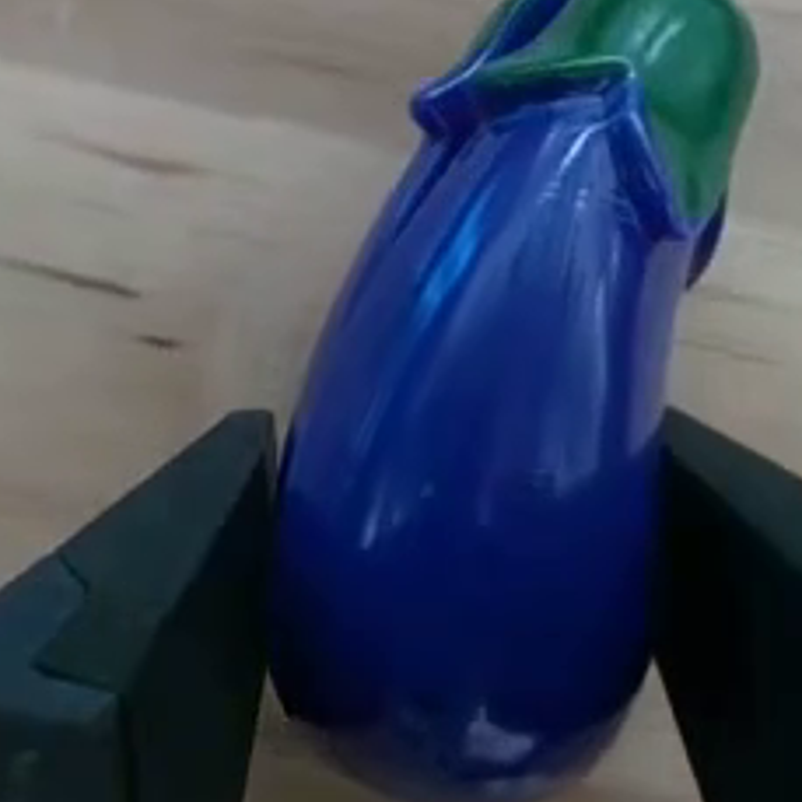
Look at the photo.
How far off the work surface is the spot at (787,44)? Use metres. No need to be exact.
approximately 0.00 m
